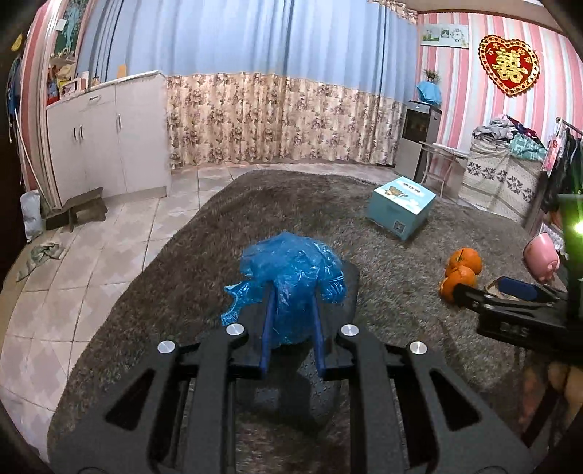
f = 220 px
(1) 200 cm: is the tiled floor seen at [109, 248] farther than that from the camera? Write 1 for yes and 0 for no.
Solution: 0
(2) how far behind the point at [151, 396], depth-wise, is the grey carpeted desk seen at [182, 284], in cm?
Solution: 14.1 cm
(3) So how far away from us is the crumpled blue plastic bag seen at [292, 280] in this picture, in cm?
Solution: 11.0 cm
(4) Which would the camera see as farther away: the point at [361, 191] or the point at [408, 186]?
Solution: the point at [361, 191]
